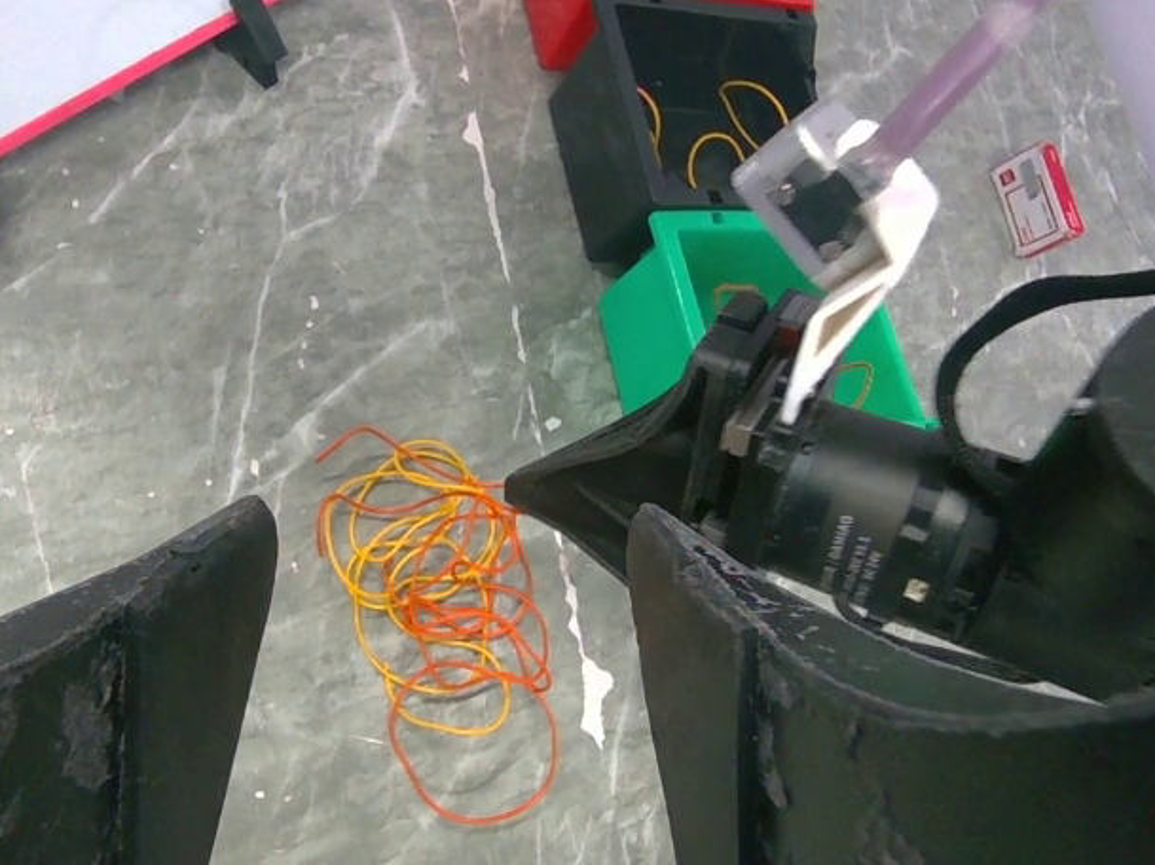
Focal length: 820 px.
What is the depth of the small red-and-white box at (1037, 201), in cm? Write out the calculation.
Real span ≈ 7.1 cm
Endpoints: (1022, 153), (1051, 247)
Span in the image = √((1051 - 1022)² + (247 - 153)²) = 98 px
Distance from the camera = focal length · real span / span in the image = 820 · 7.1 / 98 = 59.4 cm
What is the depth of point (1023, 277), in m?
0.570
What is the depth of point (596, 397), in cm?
42.0
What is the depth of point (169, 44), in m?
0.351
